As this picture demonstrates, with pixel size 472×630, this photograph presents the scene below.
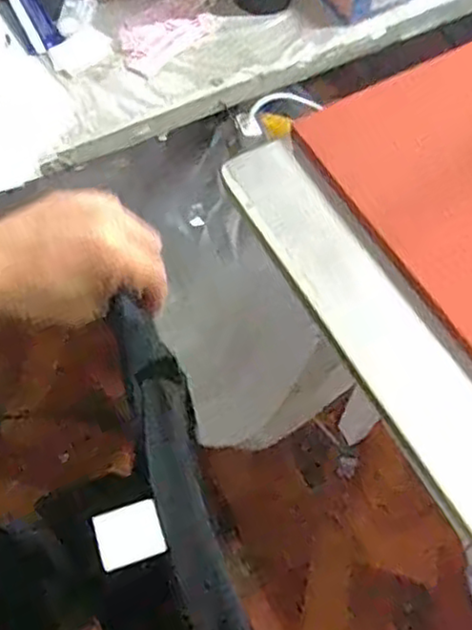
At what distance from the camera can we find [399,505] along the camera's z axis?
1358 mm

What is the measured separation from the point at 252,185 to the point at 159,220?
30.5 centimetres

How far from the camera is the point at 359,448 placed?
136.9 centimetres

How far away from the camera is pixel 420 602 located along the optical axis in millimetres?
1324

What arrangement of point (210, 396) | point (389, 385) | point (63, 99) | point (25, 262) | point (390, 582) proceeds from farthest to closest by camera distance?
point (390, 582), point (210, 396), point (63, 99), point (389, 385), point (25, 262)

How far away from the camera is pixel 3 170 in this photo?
0.791 meters

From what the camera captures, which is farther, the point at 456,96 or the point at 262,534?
the point at 262,534

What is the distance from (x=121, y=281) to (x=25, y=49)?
60.4cm

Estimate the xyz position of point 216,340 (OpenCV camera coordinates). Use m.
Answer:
(-0.026, 0.030, 0.916)

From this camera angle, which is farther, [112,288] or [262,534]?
[262,534]

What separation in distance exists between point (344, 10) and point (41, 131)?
0.452m

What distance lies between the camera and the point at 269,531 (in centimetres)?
137.0

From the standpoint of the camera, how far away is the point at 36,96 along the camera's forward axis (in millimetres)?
824

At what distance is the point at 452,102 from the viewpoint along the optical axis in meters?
0.645

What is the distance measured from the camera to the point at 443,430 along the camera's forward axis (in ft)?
1.858

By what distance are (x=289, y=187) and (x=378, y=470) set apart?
87.4cm

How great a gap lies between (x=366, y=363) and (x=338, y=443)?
2.624ft

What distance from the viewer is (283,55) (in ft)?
2.827

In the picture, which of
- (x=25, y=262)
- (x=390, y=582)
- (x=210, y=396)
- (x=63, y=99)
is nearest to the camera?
(x=25, y=262)

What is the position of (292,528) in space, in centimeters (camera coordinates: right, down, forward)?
(10.2, 38.8, 137.3)

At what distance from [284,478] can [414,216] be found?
2.717ft

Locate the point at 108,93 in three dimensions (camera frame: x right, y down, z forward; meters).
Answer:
(-0.162, -0.281, 0.845)
